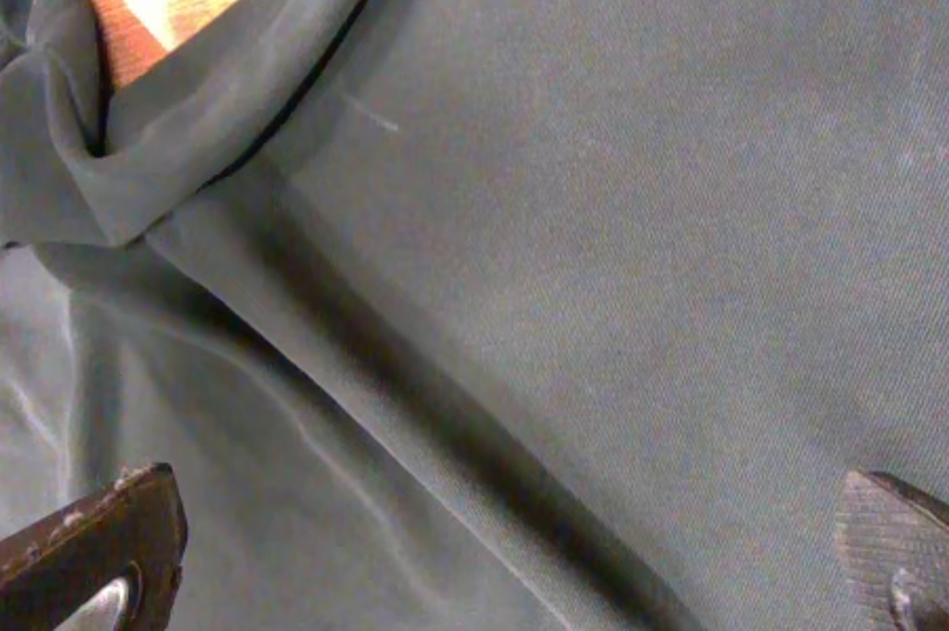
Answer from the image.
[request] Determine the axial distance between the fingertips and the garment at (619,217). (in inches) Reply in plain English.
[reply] The approach depth from the fingertips to the garment at (619,217) is about 3.8 in.
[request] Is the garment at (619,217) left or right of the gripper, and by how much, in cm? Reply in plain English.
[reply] In the left-right direction, the garment at (619,217) is displaced from the claw by 2.4 cm to the right.
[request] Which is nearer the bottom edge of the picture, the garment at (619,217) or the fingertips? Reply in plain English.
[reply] The fingertips are nearer the bottom of the picture than the garment at (619,217).
